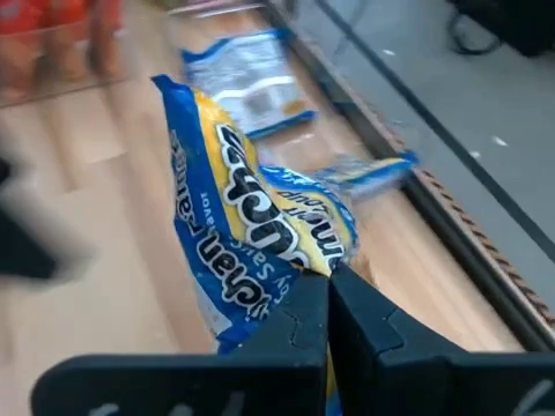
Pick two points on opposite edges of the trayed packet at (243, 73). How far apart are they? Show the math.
Real span ≈ 10.7 cm
Opposite edges: (230, 37), (265, 135)
Span in the image = √((265 − 230)² + (135 − 37)²) = 104 px
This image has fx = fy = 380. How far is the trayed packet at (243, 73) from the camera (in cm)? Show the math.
Depth = focal length × real span ÷ span in the image = 380 × 10.7 ÷ 104 = 39.1 cm
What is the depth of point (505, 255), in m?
1.40
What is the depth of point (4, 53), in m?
0.37
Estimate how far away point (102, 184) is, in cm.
37.9
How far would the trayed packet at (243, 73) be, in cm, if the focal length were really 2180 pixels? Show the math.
Depth = focal length × real span ÷ span in the image = 2180 × 10.7 ÷ 104 = 224.3 cm
